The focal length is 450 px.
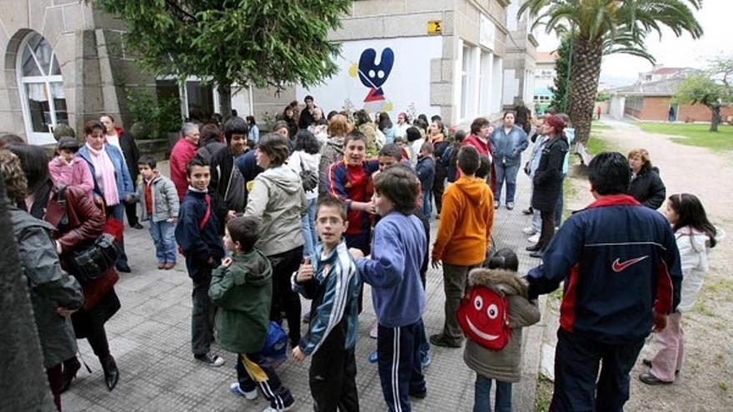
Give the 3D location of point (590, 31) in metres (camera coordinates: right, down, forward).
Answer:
(6.99, -5.45, 14.12)

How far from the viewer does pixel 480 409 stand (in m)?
2.84

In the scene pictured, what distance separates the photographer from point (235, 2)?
692 cm

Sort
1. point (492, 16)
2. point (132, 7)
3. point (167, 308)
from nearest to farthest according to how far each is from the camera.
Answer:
point (167, 308) < point (132, 7) < point (492, 16)

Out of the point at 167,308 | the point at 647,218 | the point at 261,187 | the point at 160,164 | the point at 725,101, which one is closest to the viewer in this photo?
the point at 647,218

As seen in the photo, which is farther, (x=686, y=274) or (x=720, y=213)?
(x=720, y=213)

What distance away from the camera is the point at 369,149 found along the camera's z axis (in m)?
5.94

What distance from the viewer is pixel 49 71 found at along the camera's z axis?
35.7 ft

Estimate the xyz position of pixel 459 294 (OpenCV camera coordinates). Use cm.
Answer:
(75, 71, 365)

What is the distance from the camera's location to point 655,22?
14.1 m

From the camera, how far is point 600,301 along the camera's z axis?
7.96 feet

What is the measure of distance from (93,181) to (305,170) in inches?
96.1

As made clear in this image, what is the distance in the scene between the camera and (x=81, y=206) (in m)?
3.11

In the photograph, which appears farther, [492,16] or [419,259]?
[492,16]

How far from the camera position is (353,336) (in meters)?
2.66

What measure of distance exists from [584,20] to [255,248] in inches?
595

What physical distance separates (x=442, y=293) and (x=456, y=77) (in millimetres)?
7671

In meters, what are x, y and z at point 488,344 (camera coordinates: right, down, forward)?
(0.73, 0.84, 2.72)

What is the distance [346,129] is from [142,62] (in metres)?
4.37

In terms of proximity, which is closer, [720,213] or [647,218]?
[647,218]

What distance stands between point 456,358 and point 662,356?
156 centimetres

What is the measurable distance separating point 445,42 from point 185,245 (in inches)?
358

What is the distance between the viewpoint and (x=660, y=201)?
4734mm
